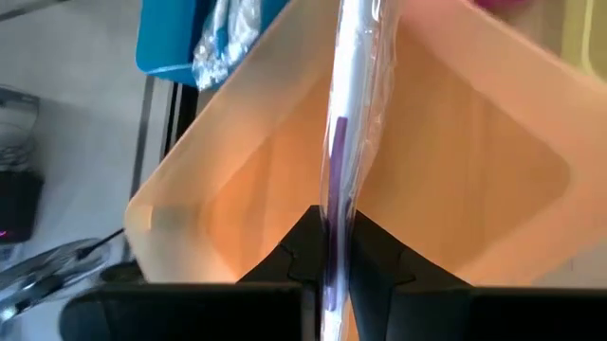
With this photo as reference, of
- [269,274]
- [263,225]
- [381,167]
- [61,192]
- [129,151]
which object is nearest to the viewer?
[269,274]

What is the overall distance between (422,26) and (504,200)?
0.118 meters

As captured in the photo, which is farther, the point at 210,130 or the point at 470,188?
the point at 210,130

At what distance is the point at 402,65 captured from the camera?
211 millimetres

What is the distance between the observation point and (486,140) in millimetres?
184

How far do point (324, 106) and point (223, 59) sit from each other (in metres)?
0.082

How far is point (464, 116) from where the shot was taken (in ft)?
0.626

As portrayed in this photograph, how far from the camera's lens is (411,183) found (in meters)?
0.201

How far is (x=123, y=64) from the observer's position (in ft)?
6.025

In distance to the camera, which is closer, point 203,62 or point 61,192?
point 203,62

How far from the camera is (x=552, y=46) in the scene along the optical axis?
172mm

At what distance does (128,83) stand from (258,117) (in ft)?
6.264

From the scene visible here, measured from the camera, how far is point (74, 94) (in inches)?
81.26

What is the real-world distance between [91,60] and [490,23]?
250.1 cm

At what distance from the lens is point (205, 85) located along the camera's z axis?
0.204 m

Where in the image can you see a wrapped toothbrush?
[343, 142]

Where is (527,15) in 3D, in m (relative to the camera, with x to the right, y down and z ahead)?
(0.131, -0.093, 0.179)

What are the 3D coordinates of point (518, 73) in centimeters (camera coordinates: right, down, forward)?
(10.4, -4.9, 14.8)
